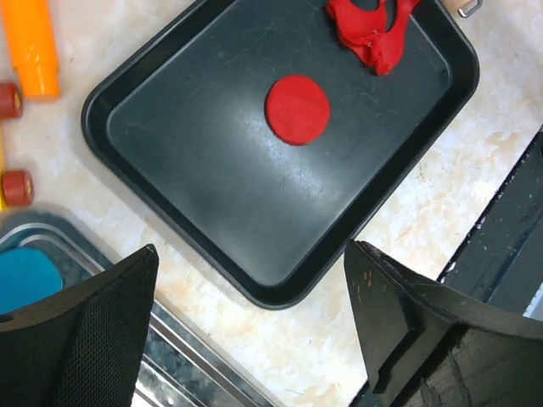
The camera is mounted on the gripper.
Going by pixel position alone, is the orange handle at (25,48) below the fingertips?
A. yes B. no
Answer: B
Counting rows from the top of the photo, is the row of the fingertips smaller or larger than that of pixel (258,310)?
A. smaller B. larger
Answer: A
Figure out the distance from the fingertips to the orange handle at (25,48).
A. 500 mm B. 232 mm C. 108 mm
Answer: B
